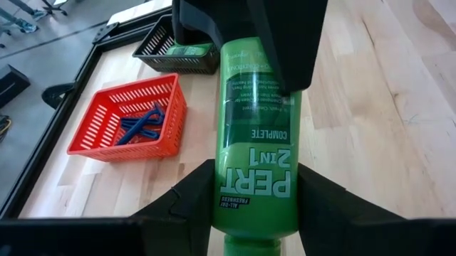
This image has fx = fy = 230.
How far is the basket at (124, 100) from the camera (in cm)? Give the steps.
Real size ≈ 15.1 cm
Opposite edges: (81, 123), (184, 114)
Size in the image = sqrt((184 - 81)^2 + (123 - 114)^2) = 103 px
Distance = focal length * real size / size in the image = 230 * 15.1 / 103 = 33.7 cm
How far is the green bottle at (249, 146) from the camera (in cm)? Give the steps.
Real size ≈ 3.1 cm
Opposite edges: (217, 146), (298, 148)
Size in the image = sqrt((298 - 217)^2 + (148 - 146)^2) = 81 px
Distance = focal length * real size / size in the image = 230 * 3.1 / 81 = 8.8 cm
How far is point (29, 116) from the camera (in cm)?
214.6
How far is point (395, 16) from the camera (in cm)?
31.8
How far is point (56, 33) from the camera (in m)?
3.02
